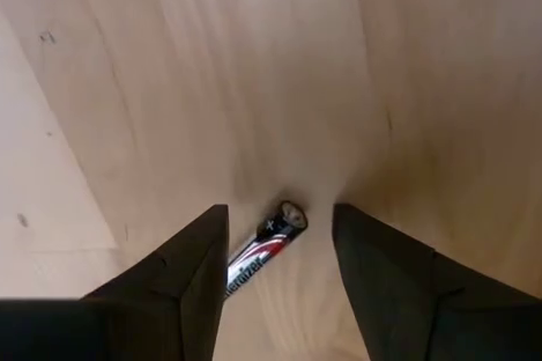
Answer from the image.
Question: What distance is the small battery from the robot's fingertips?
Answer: 6 millimetres.

